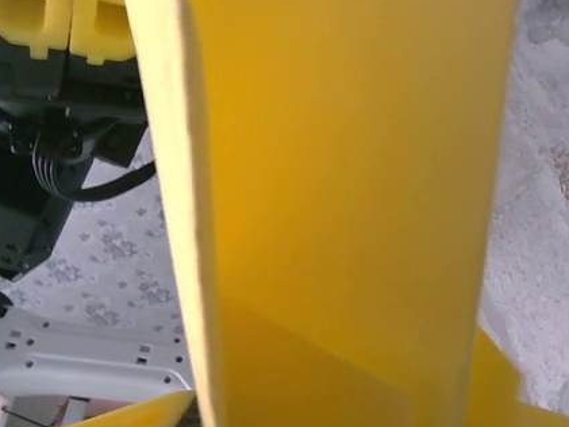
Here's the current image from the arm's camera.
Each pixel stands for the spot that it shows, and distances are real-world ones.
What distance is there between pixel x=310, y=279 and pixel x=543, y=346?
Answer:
11.7in
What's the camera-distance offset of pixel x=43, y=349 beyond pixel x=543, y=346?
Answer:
5.0in
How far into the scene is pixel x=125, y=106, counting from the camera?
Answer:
5.7in
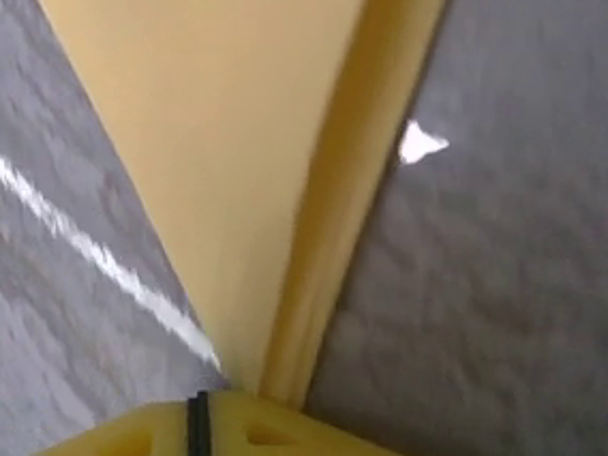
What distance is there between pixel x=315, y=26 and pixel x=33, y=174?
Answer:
1.8in
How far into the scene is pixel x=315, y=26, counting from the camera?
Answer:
2.8in
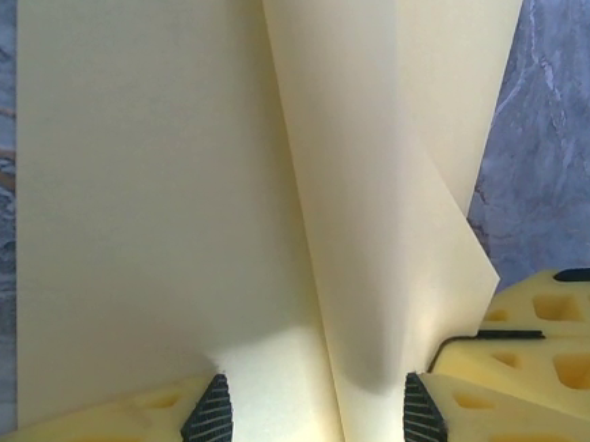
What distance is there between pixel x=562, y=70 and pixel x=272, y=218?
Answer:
3.8in
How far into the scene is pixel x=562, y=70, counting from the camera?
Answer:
5.5in
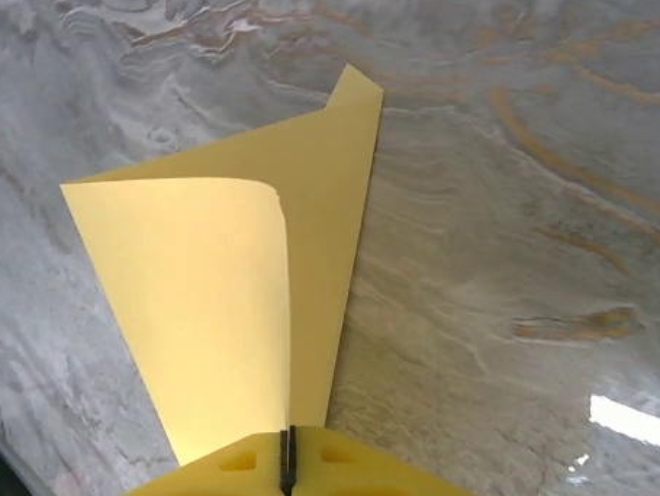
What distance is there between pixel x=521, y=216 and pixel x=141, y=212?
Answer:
3.2in
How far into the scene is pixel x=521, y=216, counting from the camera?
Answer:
4.7in
